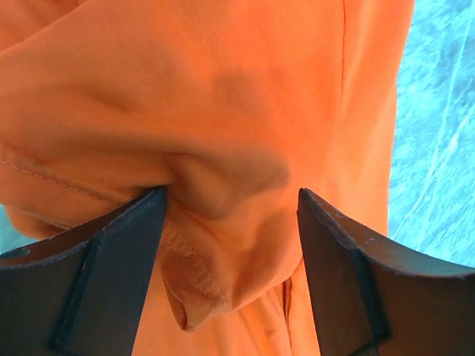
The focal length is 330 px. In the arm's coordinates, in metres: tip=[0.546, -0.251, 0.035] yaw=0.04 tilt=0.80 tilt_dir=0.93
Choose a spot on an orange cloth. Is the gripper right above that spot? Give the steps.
Orange cloth: pixel (226, 76)
Where the gripper would land: (228, 194)
Error right in the image ≈ -0.001 m
Error up in the image ≈ 0.051 m
Image right, in the arm's axes = (cos(yaw), sin(yaw)) = (cos(0.04), sin(0.04)) = (0.999, 0.040)
Image up, in the arm's axes = (-sin(yaw), cos(yaw)) = (-0.040, 0.999)
Move = error right × image right + error up × image up = -0.001 × (0.999, 0.040) + 0.051 × (-0.040, 0.999) = (-0.003, 0.051) m
New position = tip + move = (0.546, -0.251) + (-0.003, 0.051) = (0.543, -0.200) m
Length of the move = √((-0.003)² + 0.051²) = 0.051 m
Lined up (within 0.02 m)? 0.051 ≥ 0.02, so no
